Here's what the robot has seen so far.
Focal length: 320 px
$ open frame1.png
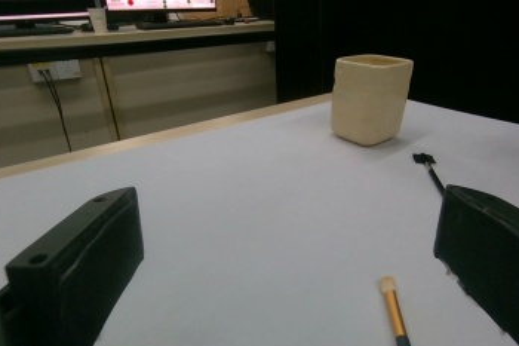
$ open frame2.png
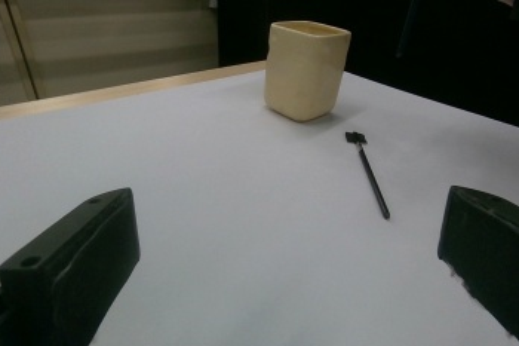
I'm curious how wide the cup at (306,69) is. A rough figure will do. That'd be about 10 cm.
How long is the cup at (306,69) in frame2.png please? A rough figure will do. Roughly 14 cm at its longest.
